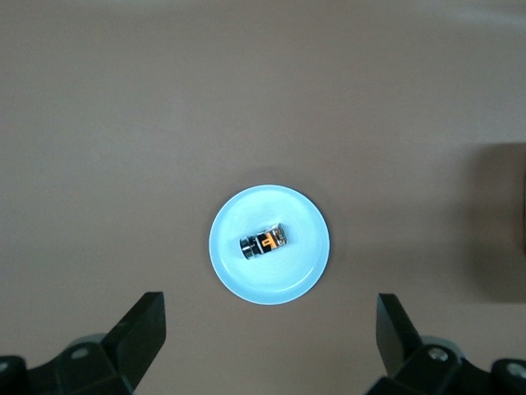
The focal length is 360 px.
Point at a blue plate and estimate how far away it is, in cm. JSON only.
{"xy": [278, 276], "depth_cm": 57.3}
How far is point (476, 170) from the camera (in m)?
0.58
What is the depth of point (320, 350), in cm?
57.6
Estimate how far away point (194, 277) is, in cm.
57.5
